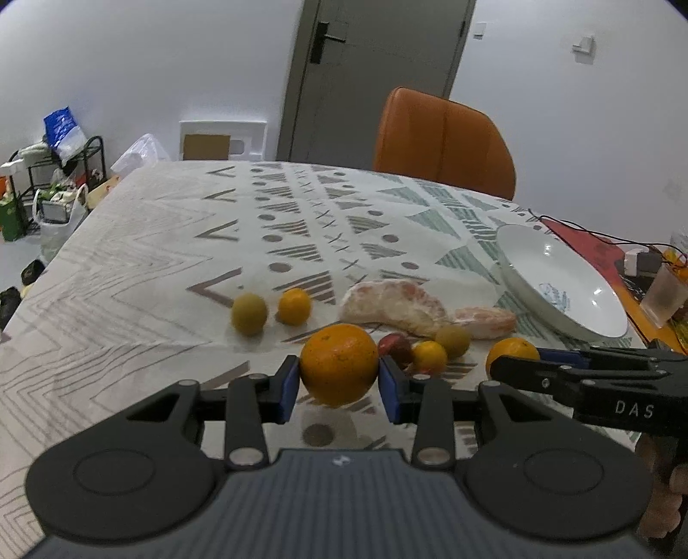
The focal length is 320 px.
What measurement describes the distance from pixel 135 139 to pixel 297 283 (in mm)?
1661

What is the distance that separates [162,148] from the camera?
1.29 metres

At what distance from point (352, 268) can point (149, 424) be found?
0.23 meters

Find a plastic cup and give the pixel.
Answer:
[664, 296]

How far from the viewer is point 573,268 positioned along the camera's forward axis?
0.36m

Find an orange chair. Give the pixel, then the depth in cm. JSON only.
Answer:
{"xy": [443, 138], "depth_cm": 76.0}

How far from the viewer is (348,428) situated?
169 millimetres

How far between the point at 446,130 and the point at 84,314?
2.845ft

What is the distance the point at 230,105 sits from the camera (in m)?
1.33

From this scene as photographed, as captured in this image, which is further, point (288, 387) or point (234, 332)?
point (234, 332)

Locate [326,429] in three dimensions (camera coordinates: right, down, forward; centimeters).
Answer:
(-0.8, 7.9, 16.5)

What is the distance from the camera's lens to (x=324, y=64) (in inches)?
51.10

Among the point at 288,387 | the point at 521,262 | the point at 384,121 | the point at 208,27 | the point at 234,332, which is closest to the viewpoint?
the point at 288,387

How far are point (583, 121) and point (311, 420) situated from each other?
4.009ft

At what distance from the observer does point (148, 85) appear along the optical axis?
3.714 ft

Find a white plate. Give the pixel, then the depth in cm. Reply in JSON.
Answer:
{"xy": [559, 275], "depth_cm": 36.1}

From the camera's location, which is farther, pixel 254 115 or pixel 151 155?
pixel 254 115

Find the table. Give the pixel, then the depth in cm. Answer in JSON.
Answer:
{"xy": [151, 257], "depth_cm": 23.7}

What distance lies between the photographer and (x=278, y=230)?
304 millimetres

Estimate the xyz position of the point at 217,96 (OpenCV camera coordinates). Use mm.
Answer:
(-606, -938, 1286)

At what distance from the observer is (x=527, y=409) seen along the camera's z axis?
7.5cm
